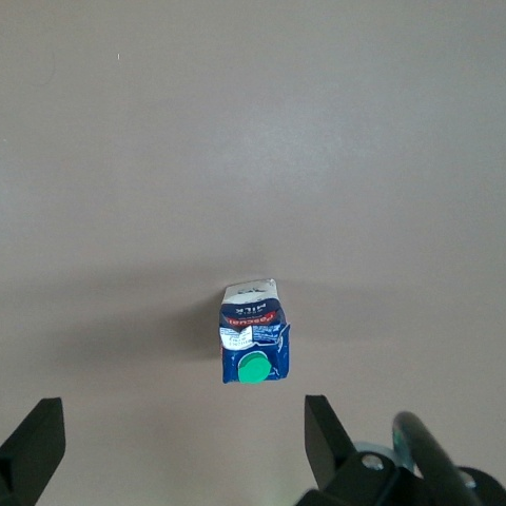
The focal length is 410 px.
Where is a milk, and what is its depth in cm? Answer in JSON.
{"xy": [254, 344], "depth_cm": 40.9}
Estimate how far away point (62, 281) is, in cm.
61.5
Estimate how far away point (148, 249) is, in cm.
60.1
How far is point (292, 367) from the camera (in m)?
0.618
